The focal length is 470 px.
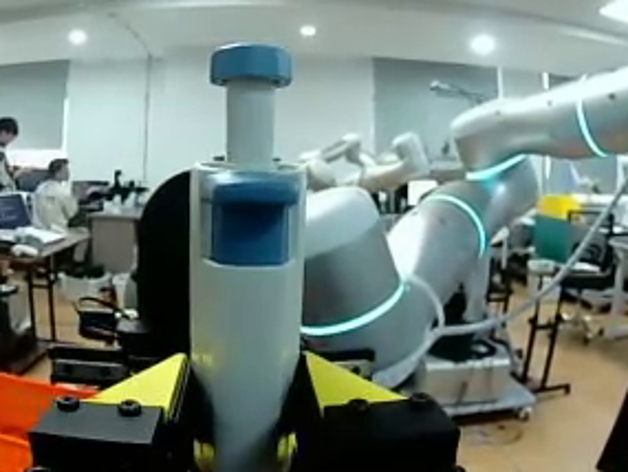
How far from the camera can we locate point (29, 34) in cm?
375.0

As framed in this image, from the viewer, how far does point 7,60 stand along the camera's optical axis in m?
4.44

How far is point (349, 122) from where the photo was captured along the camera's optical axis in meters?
5.20

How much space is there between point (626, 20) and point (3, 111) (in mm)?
6943

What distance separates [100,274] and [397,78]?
388.0 centimetres

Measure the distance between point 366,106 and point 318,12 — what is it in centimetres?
163.5

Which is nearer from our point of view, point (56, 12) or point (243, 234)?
point (243, 234)

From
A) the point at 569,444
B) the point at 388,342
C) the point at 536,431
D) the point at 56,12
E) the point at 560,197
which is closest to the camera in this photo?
the point at 388,342

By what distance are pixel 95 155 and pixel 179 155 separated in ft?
3.23

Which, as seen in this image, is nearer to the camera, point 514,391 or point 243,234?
point 243,234

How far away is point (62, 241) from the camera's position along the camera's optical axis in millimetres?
2259

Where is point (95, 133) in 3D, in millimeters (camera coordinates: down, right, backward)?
(-1133, -2442, -4767)

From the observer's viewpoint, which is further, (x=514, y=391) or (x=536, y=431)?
(x=514, y=391)

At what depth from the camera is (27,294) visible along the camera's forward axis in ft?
9.00

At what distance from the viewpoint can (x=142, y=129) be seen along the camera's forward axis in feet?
15.85

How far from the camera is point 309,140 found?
203.49 inches

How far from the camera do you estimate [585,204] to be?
4.79 meters

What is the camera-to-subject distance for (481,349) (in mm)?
2173

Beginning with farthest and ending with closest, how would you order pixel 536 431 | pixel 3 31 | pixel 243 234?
1. pixel 3 31
2. pixel 536 431
3. pixel 243 234

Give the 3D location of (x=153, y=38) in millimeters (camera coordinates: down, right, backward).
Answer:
(-2045, -1637, -4338)

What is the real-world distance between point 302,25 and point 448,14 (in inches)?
54.66

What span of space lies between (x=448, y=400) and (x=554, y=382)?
89.8 centimetres

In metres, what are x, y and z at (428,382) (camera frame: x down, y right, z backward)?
(0.672, 0.536, -2.033)
